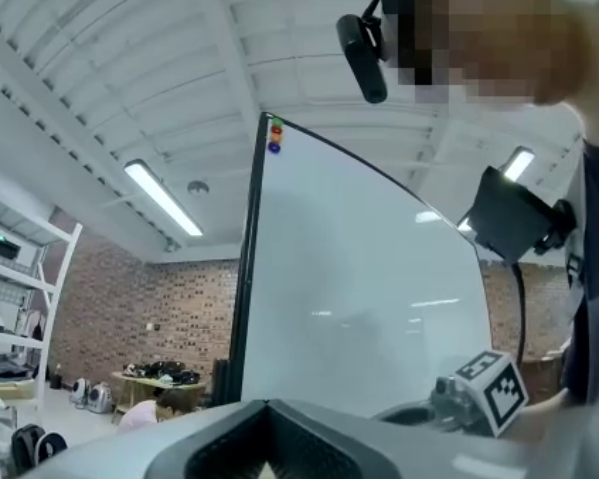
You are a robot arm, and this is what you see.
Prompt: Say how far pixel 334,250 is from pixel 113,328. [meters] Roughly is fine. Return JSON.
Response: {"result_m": 3.9}

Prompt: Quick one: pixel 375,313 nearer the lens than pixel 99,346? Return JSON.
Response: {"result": true}

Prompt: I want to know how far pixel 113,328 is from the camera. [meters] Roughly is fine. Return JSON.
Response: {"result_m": 2.5}

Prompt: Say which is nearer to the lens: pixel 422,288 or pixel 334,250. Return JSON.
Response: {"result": "pixel 334,250"}

